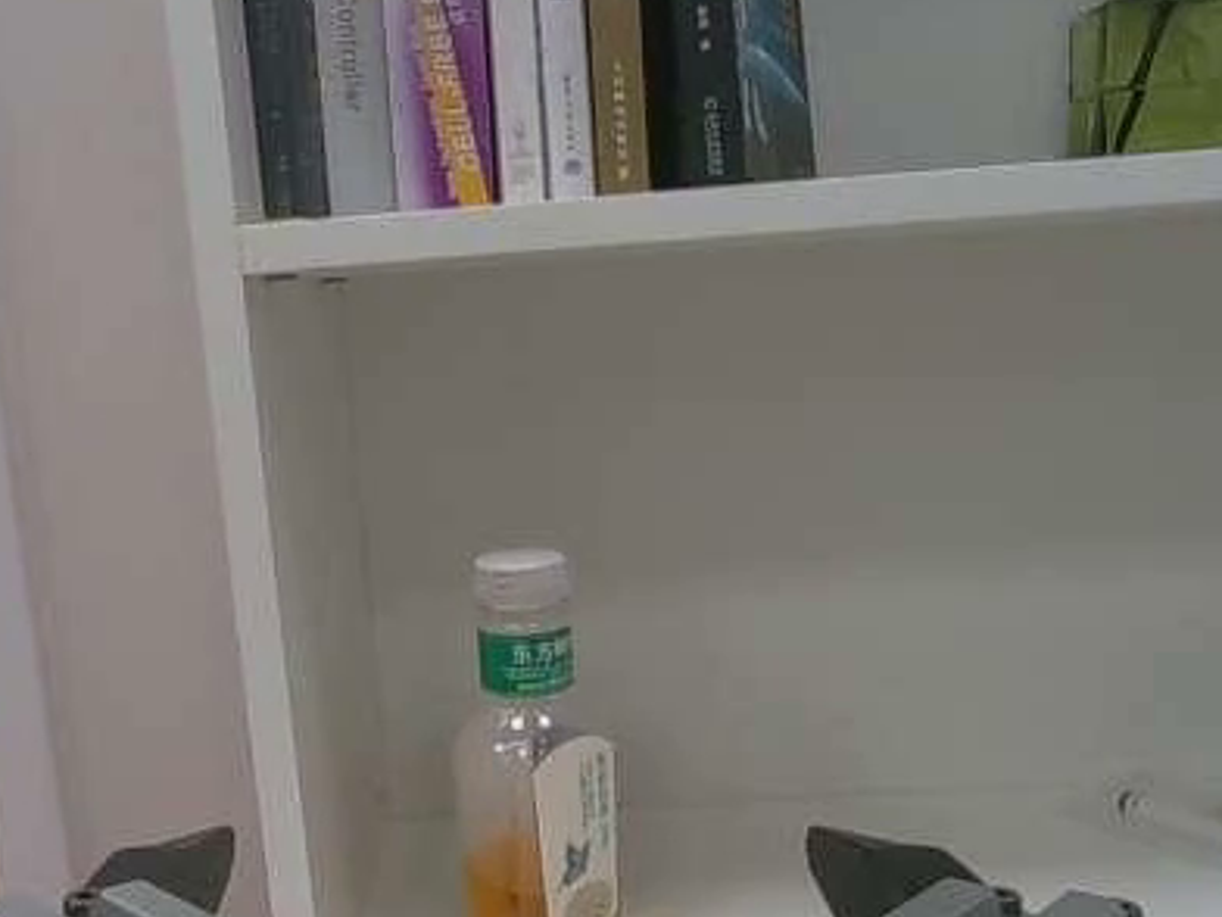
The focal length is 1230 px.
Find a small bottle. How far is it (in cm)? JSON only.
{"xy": [534, 818], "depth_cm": 51.4}
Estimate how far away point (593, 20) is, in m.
0.475
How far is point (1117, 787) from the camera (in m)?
0.717
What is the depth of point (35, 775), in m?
0.777
